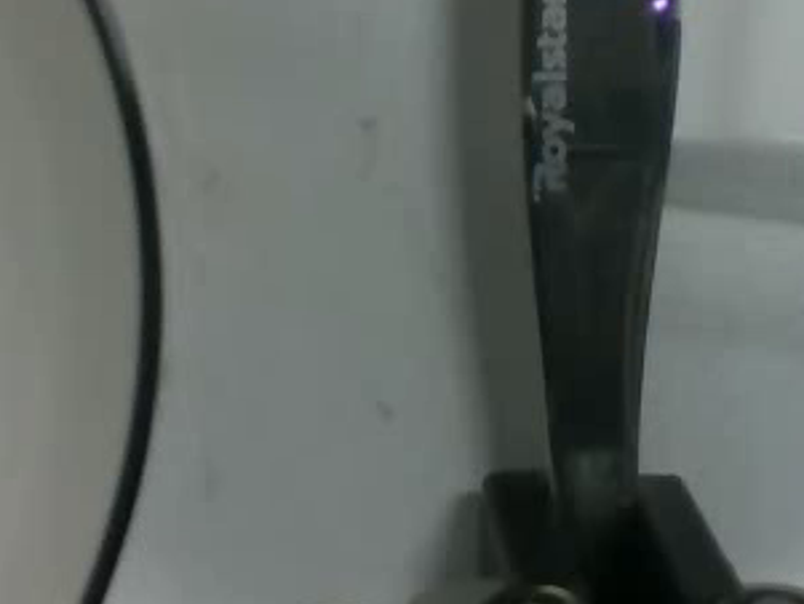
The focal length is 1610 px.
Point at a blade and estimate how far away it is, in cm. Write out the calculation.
Location: (599, 57)
Edges: (524, 62), (677, 62)
Span in pixels = 677 - 524 = 153 px
Real span ≈ 1.6 cm
Distance from the camera = focal length × real span / span in pixels = 1610 × 1.6 / 153 = 16.8 cm
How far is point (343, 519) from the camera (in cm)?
21.7
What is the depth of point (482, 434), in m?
0.218
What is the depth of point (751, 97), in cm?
21.2
